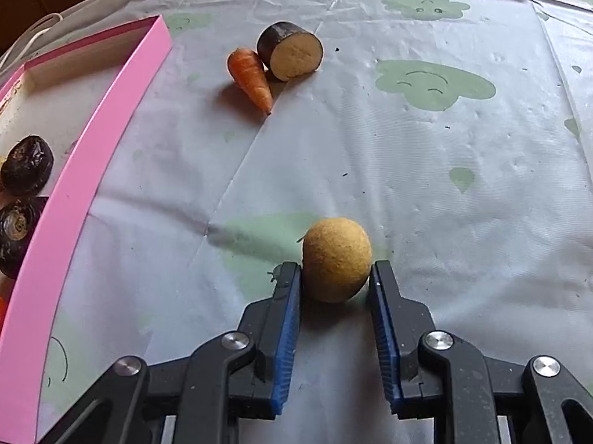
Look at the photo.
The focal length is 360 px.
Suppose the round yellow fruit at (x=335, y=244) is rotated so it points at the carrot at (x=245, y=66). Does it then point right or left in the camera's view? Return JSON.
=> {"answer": "left"}
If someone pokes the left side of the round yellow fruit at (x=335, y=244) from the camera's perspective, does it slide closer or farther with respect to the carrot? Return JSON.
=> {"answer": "farther"}
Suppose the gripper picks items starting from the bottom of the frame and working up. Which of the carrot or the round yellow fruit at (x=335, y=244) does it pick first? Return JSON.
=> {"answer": "the round yellow fruit"}
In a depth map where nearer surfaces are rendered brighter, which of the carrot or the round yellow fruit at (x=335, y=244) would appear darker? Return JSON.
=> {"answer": "the carrot"}
